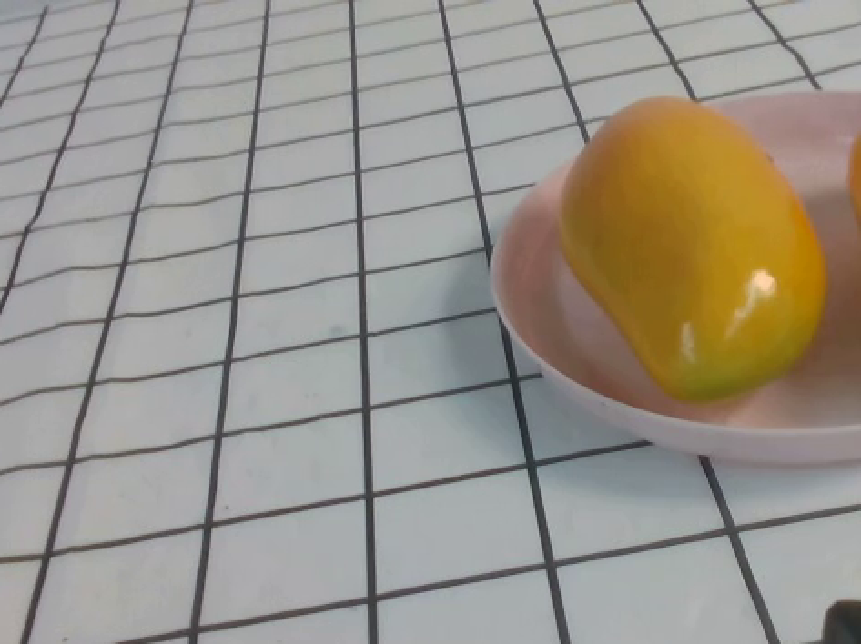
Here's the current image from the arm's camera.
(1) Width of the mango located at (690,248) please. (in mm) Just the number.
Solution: 61
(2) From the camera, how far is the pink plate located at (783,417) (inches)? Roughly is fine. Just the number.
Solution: 12
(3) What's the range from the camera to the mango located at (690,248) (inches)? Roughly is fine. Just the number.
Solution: 12
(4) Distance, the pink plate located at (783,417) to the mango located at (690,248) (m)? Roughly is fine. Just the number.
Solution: 0.05
